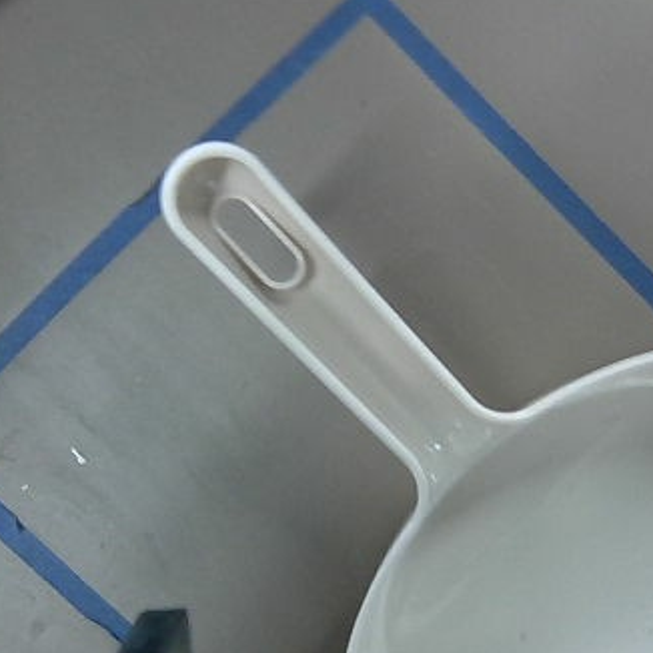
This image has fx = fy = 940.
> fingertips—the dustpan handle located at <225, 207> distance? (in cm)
23.4 centimeters.
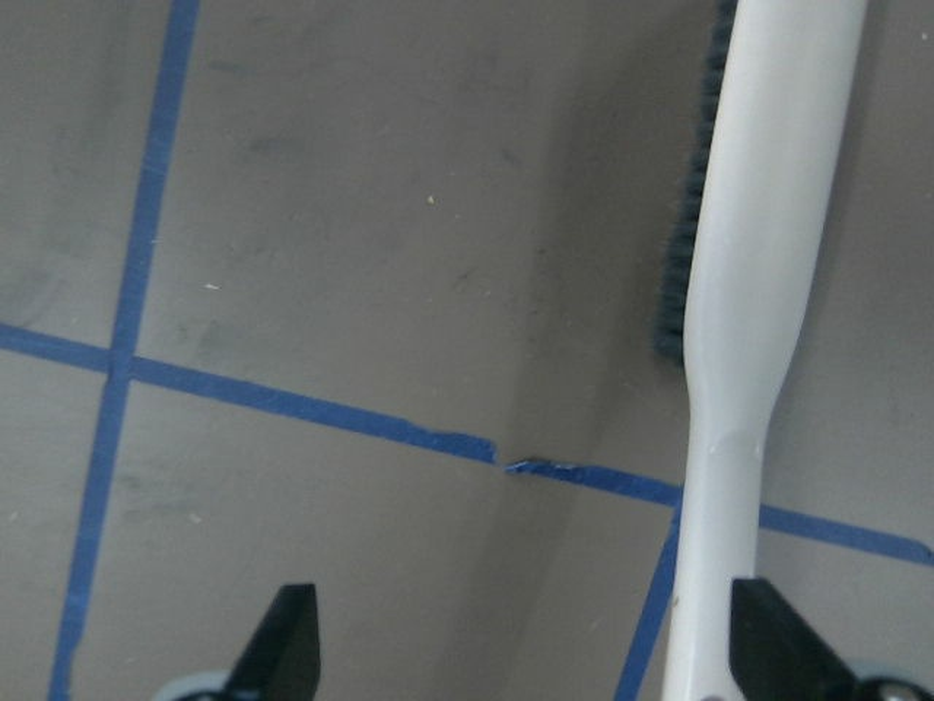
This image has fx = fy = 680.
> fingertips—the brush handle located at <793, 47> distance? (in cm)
18.0 centimeters.
